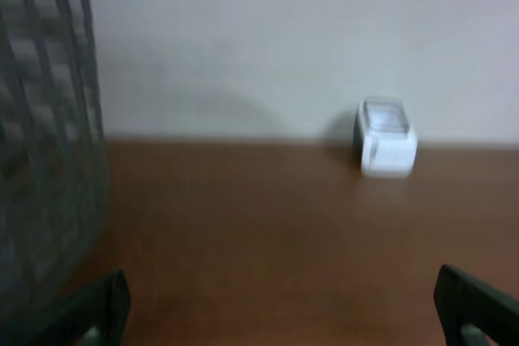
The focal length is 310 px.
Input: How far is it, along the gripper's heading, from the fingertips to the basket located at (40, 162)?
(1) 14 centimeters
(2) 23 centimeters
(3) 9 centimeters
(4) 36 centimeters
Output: (1)
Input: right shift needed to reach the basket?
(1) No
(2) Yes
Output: (1)
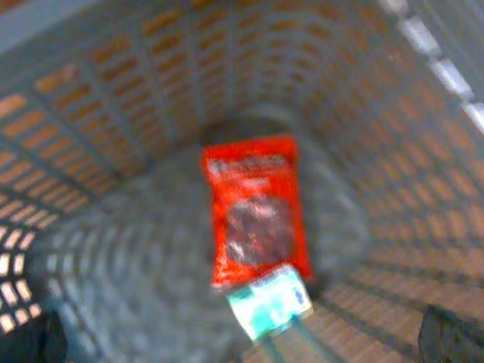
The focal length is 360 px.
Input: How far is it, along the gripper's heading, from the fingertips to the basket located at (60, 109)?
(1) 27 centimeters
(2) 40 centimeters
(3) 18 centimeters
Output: (3)
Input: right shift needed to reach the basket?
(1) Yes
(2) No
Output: (2)
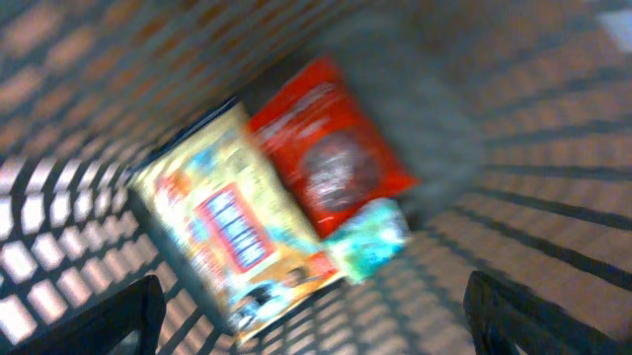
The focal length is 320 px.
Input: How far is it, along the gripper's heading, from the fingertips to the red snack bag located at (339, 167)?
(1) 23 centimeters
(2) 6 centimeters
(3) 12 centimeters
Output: (1)
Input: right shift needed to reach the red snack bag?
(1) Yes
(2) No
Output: (1)
